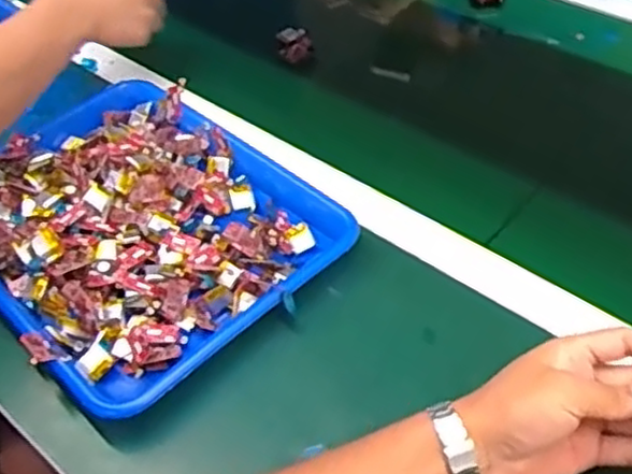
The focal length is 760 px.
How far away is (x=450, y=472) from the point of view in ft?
1.42

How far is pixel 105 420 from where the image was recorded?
508 mm

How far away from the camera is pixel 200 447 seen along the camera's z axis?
0.53 meters

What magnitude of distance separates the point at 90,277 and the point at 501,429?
322mm

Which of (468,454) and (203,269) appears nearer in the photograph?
(468,454)

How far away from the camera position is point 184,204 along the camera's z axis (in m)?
0.65

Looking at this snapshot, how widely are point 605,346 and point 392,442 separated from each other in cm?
14.0

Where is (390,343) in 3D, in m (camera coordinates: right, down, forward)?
(0.054, 0.078, 0.556)

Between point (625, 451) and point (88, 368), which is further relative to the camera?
point (88, 368)

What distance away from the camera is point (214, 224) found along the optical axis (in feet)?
2.07

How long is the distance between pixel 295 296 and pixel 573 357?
8.39 inches

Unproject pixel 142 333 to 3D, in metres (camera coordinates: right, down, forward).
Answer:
(-0.123, 0.069, 0.544)

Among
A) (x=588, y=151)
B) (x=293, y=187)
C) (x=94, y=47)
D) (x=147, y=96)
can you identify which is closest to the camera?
(x=293, y=187)

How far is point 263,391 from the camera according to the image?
1.802ft

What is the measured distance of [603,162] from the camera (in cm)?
134.3

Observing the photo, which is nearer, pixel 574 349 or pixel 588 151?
pixel 574 349

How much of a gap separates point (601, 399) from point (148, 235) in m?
0.37

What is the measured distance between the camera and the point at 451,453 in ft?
1.42

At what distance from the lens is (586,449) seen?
1.496ft

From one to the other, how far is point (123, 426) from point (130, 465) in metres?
0.03

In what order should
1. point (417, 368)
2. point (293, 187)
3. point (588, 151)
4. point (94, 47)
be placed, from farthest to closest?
point (588, 151) > point (94, 47) > point (293, 187) > point (417, 368)

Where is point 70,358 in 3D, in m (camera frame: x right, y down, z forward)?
(-0.174, 0.086, 0.541)

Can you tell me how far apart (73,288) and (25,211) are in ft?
0.35
